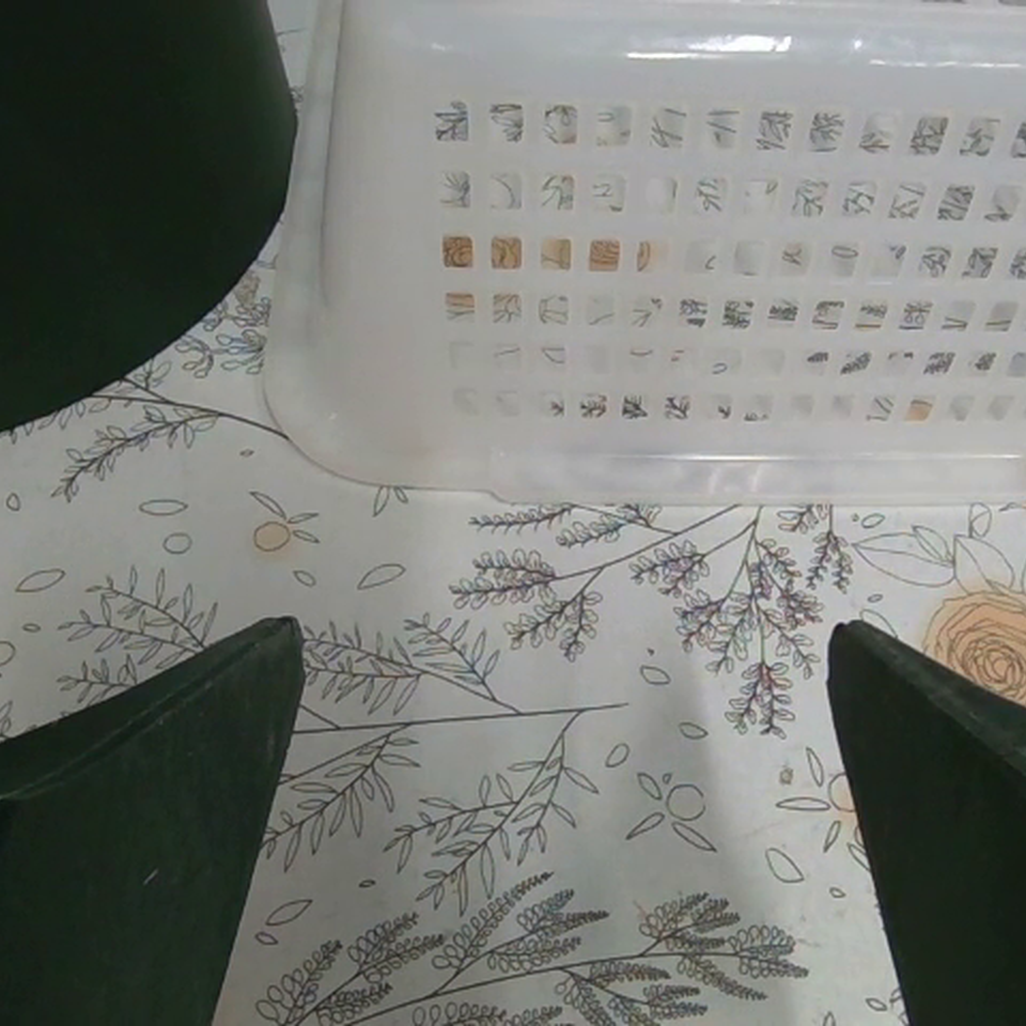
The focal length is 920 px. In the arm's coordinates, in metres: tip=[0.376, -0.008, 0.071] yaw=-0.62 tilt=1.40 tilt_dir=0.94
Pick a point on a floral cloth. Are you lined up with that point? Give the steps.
Floral cloth: pixel (561, 838)
Spot straight below the gripper: (556, 750)
Offset right in the picture ≈ 0.002 m
Offset up in the picture ≈ -0.018 m
Picture right, in the arm's axes = (cos(yaw), sin(yaw)) = (cos(-0.62), sin(-0.62)) = (0.814, -0.581)
Picture up, in the arm's axes = (-sin(yaw), cos(yaw)) = (0.581, 0.814)
Move = offset right × picture right + offset up × picture up = 0.002 × (0.814, -0.581) + (-0.018) × (0.581, 0.814) = (-0.009, -0.016) m
New position = tip + move = (0.376, -0.008) + (-0.009, -0.016) = (0.367, -0.024) m
Distance to move = √((-0.009)² + (-0.016)²) = 0.018 m
Lined up (within 0.02 m)? 0.018 < 0.02, so yes
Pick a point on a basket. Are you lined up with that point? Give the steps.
Basket: pixel (806, 246)
Spot straight below the gripper: (556, 750)
Offset right in the picture ≈ 0.051 m
Offset up in the picture ≈ 0.090 m
Picture right, in the arm's axes = (cos(yaw), sin(yaw)) = (cos(-0.62), sin(-0.62)) = (0.814, -0.581)
Picture up, in the arm's axes = (-sin(yaw), cos(yaw)) = (0.581, 0.814)
Move = offset right × picture right + offset up × picture up = 0.051 × (0.814, -0.581) + 0.090 × (0.581, 0.814) = (0.094, 0.044) m
New position = tip + move = (0.376, -0.008) + (0.094, 0.044) = (0.470, 0.036) m
Distance to move = √(0.094² + 0.044²) = 0.104 m
Lined up (within 0.02 m)? 0.104 ≥ 0.02, so no
